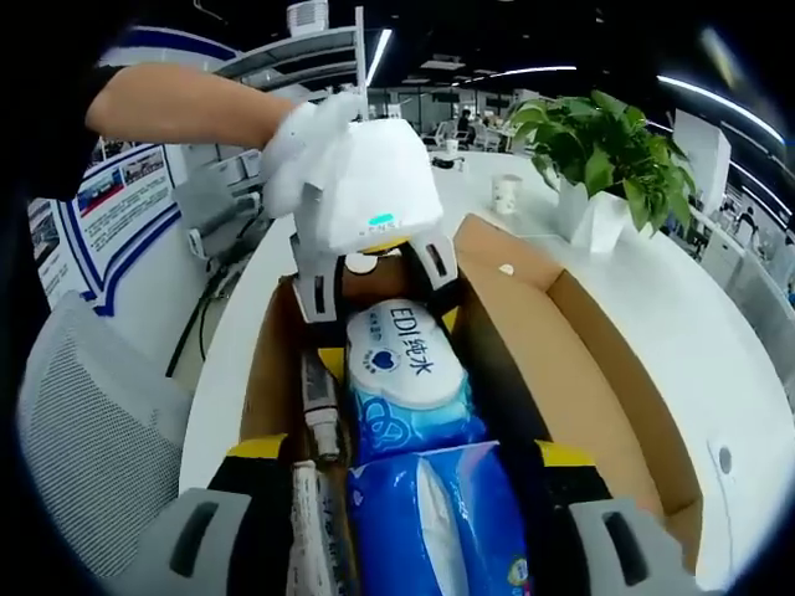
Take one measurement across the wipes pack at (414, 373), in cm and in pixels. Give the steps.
Real size ≈ 7.4 cm
Endpoints: (349, 386), (462, 365)
Apparent size = sqrt((462 - 349)^2 + (386 - 365)^2) = 115 px
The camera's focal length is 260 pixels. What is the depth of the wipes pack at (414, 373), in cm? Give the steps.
Depth = focal length * real size / apparent size = 260 * 7.4 / 115 = 16.7 cm
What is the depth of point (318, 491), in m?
0.115
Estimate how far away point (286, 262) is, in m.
0.405
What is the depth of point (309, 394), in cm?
19.0
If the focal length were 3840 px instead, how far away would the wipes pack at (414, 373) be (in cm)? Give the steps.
Depth = focal length * real size / apparent size = 3840 * 7.4 / 115 = 247.1 cm
